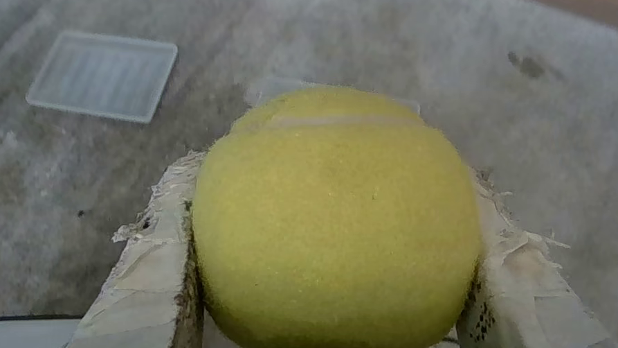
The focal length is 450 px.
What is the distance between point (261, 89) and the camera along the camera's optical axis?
851 millimetres

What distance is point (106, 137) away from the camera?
822 mm

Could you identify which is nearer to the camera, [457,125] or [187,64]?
[457,125]

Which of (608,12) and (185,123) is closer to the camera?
(185,123)

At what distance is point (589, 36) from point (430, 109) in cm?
35.2

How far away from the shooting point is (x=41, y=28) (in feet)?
3.106

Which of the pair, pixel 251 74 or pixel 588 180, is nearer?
pixel 588 180

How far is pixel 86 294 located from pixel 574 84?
3.055 feet

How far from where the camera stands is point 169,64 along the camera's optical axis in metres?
0.885

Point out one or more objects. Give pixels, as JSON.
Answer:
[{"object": "fuzzy yellow-green tennis ball", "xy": [334, 236]}]

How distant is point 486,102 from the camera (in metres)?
0.825

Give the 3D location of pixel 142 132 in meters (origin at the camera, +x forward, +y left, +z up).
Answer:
(0.824, 0.314, 0.078)

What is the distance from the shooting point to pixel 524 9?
91.3 cm

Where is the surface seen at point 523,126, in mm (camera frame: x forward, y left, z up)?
(803, -375, 82)

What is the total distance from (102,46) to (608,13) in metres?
1.015

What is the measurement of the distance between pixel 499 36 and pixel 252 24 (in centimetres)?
48.7

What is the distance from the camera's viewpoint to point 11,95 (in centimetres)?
87.4

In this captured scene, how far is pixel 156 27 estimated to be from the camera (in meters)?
0.932
